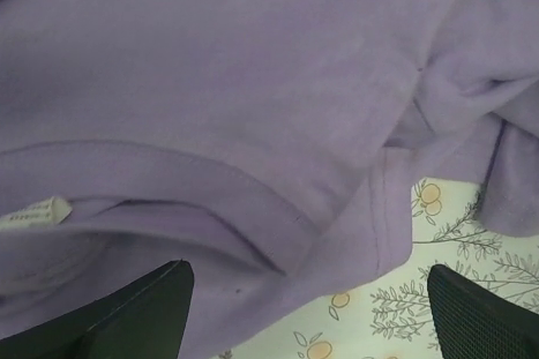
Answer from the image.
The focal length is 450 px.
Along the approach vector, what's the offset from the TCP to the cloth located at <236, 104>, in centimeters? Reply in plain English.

The gripper's remaining advance to be level with the cloth located at <236, 104> is 4.0 cm.

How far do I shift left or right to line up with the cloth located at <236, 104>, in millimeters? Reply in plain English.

The side offset from the fingertips to the cloth located at <236, 104> works out to 23 mm left.

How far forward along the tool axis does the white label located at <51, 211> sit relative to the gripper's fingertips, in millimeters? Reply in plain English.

To be level with the white label located at <51, 211>, the gripper must still advance 11 mm.

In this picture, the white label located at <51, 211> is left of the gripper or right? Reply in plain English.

Relative to my fingers, the white label located at <51, 211> is on my left.

